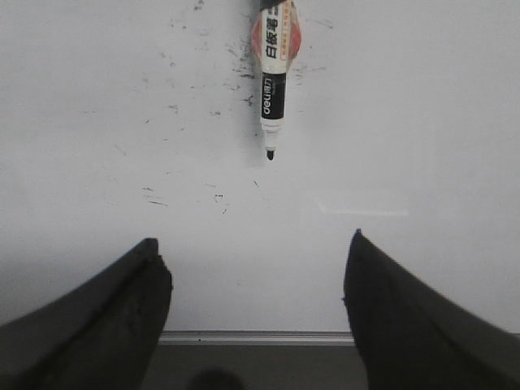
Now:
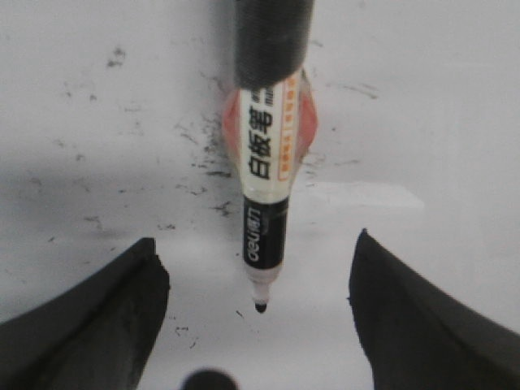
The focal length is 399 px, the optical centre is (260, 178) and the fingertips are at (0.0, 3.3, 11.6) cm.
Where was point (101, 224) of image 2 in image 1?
[178, 110]
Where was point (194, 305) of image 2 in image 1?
[227, 176]
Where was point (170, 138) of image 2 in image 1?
[222, 52]
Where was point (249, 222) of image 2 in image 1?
[265, 88]
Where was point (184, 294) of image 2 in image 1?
[221, 166]
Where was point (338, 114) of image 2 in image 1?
[312, 37]
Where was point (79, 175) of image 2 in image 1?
[169, 76]
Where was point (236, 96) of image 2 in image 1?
[260, 16]
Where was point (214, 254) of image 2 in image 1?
[243, 135]
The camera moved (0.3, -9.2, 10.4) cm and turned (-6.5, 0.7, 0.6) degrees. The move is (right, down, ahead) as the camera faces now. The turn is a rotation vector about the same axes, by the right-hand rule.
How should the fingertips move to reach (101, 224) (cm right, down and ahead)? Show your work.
In image 1: (178, 110)
Lens distortion: small
Corrected for the turn = (178, 110) rotated by (6.5, -0.7, -0.6) degrees = (170, 63)
Shift in y = 63 - 224 = -161 px
Pixels from centre = 63 - 178 = -115 px
Depth = (focal length * move down - pixels from centre * move ahead) / shift = (399 * (-9.2) - (-115) * 10.4) / (-161) = (-3670.8 - (-1196)) / (-161) = -2474.8 / (-161) = 15.4 cm
Right of the camera = (x - centre x) * depth / focal length = (101 - 260) * 15.4 / 399 = -6.1 cm
Down from the camera = (y - centre y) * depth / focal length = (224 - 178) * 15.4 / 399 = 1.8 cm
Offset = (right, down, depth) - fingertips = (-6.1, 1.8, 15.4) - (0.0, 3.3, 11.6) = (-6.1, -1.5, 3.8) cm
Between the fingers? no
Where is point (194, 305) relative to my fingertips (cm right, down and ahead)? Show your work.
In image 1: (227, 176)
Lens distortion: small
Corrected for the turn = (227, 176) rotated by (6.5, -0.7, -0.6) degrees = (222, 131)
Shift in y = 131 - 305 = -174 px
Pixels from centre = 131 - 178 = -47 px
Depth = (focal length * move down - pixels from centre * move ahead) / shift = (399 * (-9.2) - (-47) * 10.4) / (-174) = (-3670.8 - (-488.8)) / (-174) = -3182 / (-174) = 18.3 cm
Right of the camera = (x - centre x) * depth / focal length = (194 - 260) * 18.3 / 399 = -3.0 cm
Down from the camera = (y - centre y) * depth / focal length = (305 - 178) * 18.3 / 399 = 5.8 cm
Offset = (right, down, depth) - fingertips = (-3.0, 5.8, 18.3) - (0.0, 3.3, 11.6) = (-3.0, 2.5, 6.7) cm
Between the fingers? no
